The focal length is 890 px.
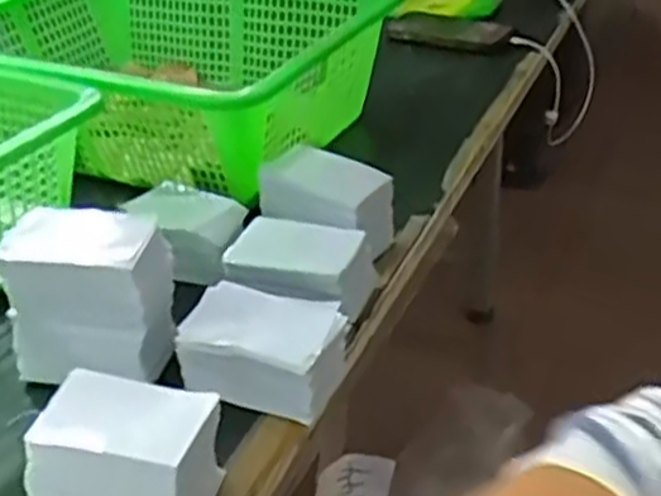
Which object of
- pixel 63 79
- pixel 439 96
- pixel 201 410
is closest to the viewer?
pixel 201 410

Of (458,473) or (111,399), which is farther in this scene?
(458,473)

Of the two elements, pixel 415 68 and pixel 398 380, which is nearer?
pixel 415 68

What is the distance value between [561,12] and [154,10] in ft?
1.741

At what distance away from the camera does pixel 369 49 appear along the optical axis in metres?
0.889

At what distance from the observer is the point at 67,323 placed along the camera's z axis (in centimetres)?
54.2

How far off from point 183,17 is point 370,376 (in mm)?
674

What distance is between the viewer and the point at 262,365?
20.06 inches

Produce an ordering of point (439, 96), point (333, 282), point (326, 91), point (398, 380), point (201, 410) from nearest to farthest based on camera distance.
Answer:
point (201, 410) → point (333, 282) → point (326, 91) → point (439, 96) → point (398, 380)

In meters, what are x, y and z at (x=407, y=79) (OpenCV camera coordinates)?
(0.084, -0.184, 0.964)

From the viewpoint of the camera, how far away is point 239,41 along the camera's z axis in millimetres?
938

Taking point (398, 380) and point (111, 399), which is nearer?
point (111, 399)

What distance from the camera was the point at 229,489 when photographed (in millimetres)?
488

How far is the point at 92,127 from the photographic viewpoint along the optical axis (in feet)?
2.496

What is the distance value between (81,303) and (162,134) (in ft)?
0.780

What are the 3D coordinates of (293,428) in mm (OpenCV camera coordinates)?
(-22, 107, 526)

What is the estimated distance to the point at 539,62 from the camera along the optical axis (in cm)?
100.8

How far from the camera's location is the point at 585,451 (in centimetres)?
32.9

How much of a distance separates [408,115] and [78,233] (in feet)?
1.742

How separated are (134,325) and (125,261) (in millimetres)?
44

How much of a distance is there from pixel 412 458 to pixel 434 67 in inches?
27.83

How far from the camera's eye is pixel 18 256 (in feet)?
1.720

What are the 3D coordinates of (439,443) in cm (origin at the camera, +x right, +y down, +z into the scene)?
(17.3, 31.0, 140.8)
